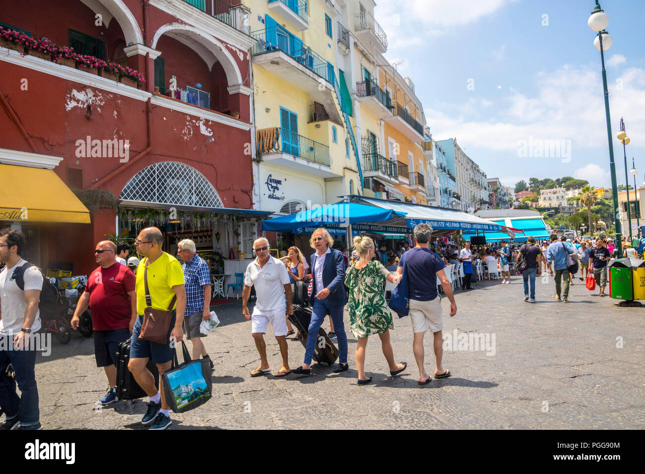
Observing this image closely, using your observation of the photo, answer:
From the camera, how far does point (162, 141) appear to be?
464 inches

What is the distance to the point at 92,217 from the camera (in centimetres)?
962

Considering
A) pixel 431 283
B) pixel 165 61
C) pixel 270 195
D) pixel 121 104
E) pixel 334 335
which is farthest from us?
pixel 270 195

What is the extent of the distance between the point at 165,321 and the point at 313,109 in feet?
55.1

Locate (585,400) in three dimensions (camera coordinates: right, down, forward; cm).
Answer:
(237, 147, 402)

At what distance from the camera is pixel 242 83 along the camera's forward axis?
14883mm

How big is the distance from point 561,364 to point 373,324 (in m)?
2.33

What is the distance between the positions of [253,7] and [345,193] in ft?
27.1

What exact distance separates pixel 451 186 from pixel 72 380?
4713 cm

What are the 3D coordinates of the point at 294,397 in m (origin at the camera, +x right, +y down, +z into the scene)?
(-0.28, 1.63, 4.52)

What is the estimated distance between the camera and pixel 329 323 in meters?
9.11

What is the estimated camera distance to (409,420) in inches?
148

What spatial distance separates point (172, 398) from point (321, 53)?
769 inches

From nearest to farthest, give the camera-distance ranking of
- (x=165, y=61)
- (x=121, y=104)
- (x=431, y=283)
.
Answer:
(x=431, y=283)
(x=121, y=104)
(x=165, y=61)

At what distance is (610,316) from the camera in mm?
8359

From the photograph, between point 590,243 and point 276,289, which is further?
point 590,243

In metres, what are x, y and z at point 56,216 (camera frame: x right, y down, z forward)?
(-4.73, -0.37, 7.95)

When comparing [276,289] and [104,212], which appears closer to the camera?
[276,289]

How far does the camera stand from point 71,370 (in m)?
5.87

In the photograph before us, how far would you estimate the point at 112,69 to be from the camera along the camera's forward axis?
10523mm

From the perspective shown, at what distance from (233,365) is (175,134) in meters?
8.17

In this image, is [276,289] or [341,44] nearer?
[276,289]

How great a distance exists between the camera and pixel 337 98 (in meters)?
20.1
